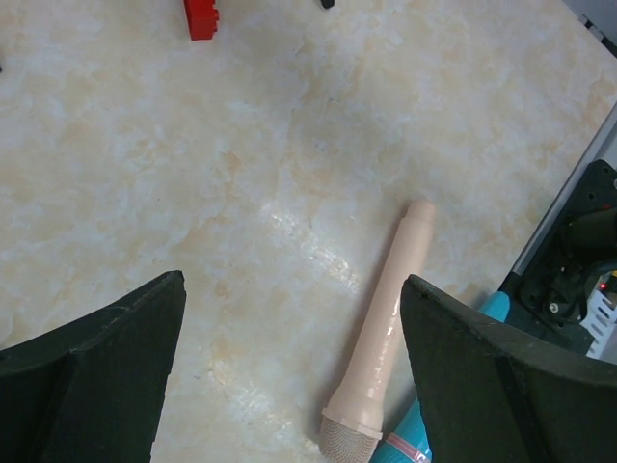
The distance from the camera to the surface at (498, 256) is 43.1 cm.
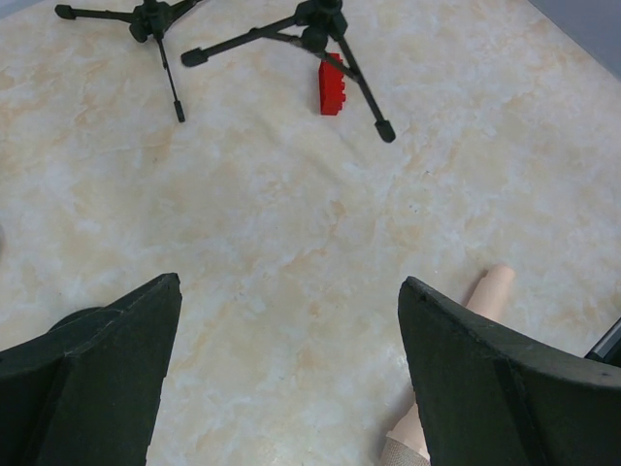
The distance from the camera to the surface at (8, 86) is 44.5 cm.
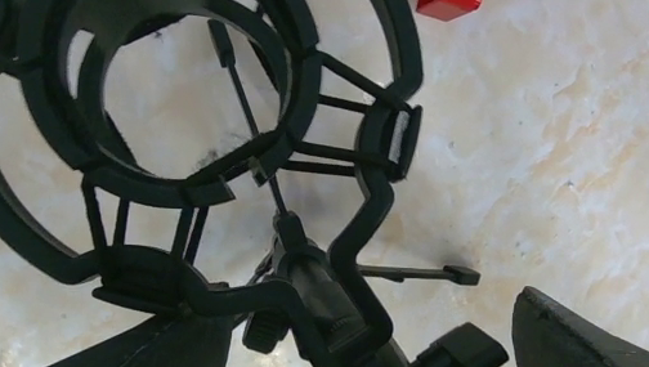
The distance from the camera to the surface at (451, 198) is 31.9 cm.
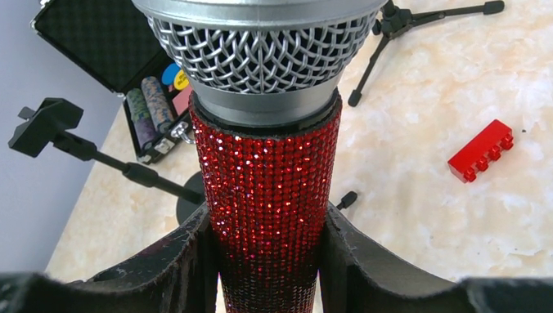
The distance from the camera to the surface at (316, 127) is 7.9 cm.
